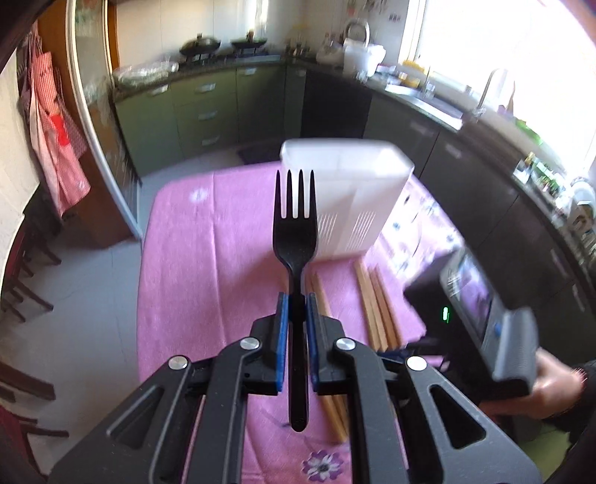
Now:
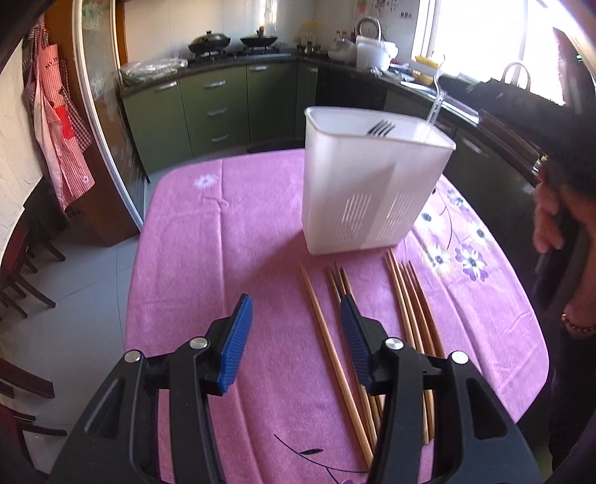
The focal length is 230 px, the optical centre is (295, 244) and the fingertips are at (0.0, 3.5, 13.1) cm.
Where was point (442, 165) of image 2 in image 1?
[398, 188]
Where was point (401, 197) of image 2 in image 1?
[363, 216]
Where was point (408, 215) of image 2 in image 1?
[372, 230]
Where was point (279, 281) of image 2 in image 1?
[263, 286]
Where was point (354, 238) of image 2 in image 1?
[325, 249]
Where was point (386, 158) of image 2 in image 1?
[346, 188]
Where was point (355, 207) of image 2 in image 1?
[323, 225]
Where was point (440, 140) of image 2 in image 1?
[399, 165]
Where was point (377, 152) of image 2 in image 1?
[339, 181]
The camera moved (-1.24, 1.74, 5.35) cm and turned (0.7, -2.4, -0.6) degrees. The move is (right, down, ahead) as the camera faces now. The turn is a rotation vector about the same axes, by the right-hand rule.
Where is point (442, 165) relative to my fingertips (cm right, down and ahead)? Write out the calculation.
Match in image 1: (398, 188)
Lens distortion: too large to triangulate
Estimated depth ~ 18.2 cm
Right of the camera ~ 14.5 cm
Down from the camera ~ -7.8 cm
Offset = (right, down, depth) - fingertips = (14.5, -7.8, 18.2) - (0.0, 3.5, 13.1) = (14.5, -11.3, 5.1) cm
Between the fingers? no
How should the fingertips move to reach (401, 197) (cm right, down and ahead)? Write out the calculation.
Match in image 1: (363, 216)
Lens distortion: too large to triangulate
Estimated depth ~ 21.3 cm
Right of the camera ~ 10.8 cm
Down from the camera ~ -4.7 cm
Offset = (right, down, depth) - fingertips = (10.8, -4.7, 21.3) - (0.0, 3.5, 13.1) = (10.8, -8.2, 8.2) cm
Between the fingers? no
